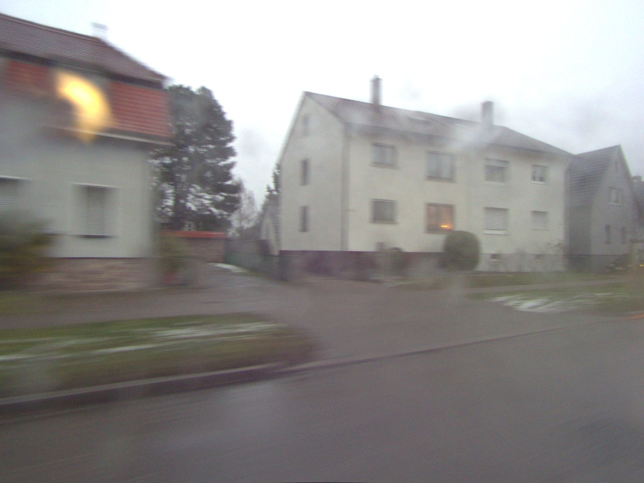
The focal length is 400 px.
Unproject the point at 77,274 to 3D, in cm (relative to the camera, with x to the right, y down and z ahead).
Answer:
(-709, 92, 1155)

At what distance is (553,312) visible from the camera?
384 inches

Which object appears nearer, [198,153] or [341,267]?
[341,267]

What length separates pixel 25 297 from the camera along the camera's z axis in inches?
378

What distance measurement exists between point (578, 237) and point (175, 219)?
35.2m

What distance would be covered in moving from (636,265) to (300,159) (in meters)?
17.9

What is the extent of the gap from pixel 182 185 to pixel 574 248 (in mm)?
35234

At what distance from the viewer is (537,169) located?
25041 millimetres

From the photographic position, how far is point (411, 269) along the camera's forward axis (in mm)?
18601

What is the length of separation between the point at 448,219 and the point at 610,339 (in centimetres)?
1584

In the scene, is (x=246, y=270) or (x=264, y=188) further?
(x=264, y=188)

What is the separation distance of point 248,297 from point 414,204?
41.5ft

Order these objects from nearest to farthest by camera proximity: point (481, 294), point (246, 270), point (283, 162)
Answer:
point (481, 294), point (246, 270), point (283, 162)

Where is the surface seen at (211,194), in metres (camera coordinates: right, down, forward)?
(-11.16, -4.60, 40.32)

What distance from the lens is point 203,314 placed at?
803 cm

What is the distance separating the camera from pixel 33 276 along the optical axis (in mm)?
10861

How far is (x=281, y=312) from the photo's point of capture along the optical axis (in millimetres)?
8738

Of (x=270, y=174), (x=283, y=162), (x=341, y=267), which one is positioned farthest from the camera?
(x=270, y=174)

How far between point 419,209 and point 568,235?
14.9m

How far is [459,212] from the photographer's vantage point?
73.3ft

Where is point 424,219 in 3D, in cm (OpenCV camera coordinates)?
(559, -116, 2156)

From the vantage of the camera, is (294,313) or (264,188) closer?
(294,313)

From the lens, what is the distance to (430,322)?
8.14 meters
